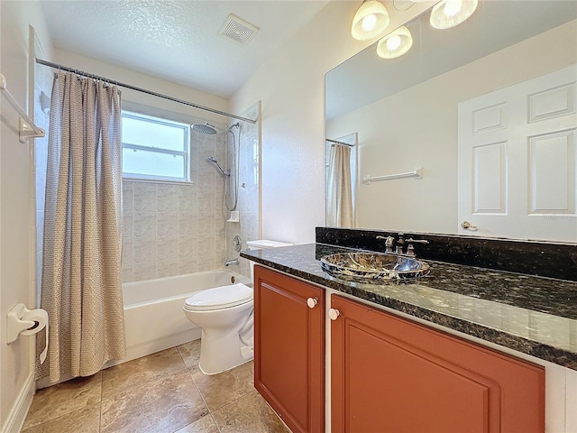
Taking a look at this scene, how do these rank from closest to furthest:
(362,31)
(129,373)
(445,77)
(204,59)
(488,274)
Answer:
(488,274)
(445,77)
(362,31)
(129,373)
(204,59)

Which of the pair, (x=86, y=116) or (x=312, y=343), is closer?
(x=312, y=343)

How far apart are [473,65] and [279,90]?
139 cm

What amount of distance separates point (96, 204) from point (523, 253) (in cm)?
226

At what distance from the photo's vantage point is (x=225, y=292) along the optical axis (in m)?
1.78

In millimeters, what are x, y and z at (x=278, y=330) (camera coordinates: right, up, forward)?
(-47, -522, 1101)

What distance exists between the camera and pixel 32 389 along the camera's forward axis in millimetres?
1396

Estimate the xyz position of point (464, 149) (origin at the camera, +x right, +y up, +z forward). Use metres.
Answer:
(0.75, 0.29, 1.03)

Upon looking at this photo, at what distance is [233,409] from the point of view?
1.32 metres

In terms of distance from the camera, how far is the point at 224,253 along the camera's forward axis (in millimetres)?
2865

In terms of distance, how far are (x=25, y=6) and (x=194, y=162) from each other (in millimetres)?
1528

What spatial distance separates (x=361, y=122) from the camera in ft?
4.75

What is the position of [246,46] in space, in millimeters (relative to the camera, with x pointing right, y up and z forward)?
(-342, 1388, 1962)

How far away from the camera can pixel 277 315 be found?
3.62ft

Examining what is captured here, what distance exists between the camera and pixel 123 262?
227 centimetres

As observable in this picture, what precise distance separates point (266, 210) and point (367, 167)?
3.48ft

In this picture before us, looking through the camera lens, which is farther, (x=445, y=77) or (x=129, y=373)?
(x=129, y=373)

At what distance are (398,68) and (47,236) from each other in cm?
227

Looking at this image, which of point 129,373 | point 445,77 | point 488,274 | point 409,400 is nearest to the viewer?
point 409,400

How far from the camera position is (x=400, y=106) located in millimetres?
1272

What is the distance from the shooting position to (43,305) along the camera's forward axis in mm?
1438

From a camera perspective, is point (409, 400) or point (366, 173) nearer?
point (409, 400)

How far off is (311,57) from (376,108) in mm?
701
